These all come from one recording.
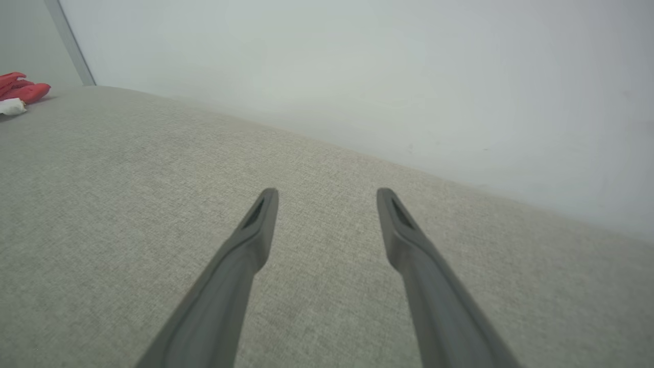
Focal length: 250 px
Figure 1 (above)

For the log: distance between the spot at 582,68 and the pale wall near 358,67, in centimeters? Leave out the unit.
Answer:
28.3
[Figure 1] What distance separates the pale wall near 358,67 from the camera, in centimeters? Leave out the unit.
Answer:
39.3
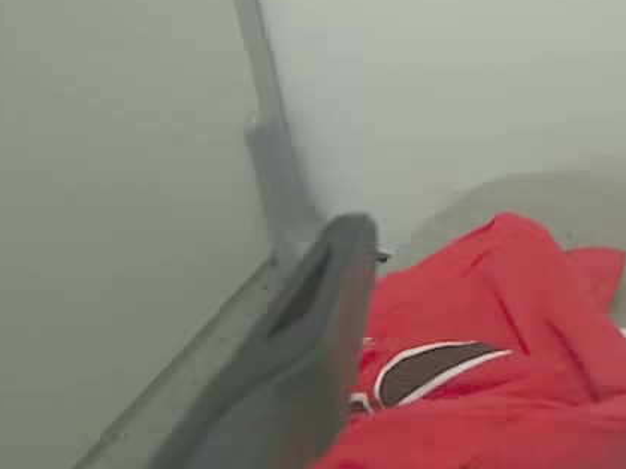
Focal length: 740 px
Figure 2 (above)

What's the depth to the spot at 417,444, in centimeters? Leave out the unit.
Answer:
22.8
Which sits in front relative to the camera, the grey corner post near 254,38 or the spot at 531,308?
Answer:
spot at 531,308
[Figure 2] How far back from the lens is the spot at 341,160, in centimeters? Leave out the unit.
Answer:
82.5
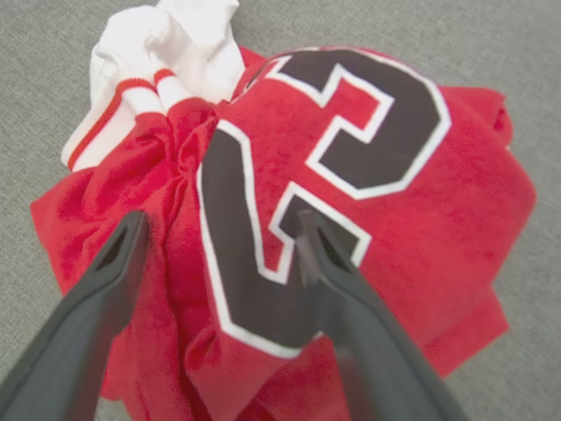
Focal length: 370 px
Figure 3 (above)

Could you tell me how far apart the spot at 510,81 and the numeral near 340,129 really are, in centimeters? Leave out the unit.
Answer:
17.0
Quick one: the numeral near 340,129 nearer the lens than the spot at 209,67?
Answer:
yep
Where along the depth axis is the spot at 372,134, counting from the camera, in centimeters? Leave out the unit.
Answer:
10.8
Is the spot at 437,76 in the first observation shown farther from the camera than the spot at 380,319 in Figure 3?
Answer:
yep
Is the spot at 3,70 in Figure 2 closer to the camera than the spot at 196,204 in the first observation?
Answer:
nope
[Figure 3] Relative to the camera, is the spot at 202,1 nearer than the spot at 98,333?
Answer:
nope
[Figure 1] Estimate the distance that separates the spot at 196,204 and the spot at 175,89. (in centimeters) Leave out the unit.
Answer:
54.3
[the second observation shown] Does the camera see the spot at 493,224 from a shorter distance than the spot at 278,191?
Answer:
yep
